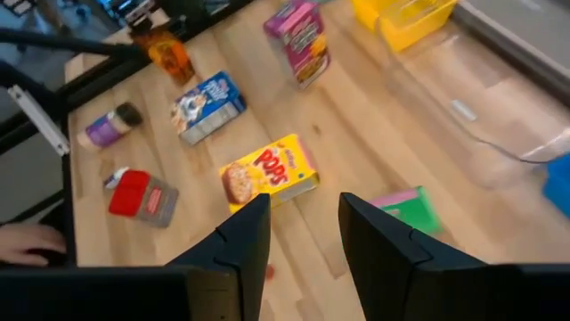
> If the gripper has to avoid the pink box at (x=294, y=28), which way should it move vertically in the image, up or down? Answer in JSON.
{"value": "down"}
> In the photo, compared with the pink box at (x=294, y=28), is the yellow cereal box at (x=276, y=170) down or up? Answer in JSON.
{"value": "down"}
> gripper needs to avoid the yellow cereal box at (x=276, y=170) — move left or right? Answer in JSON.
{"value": "right"}
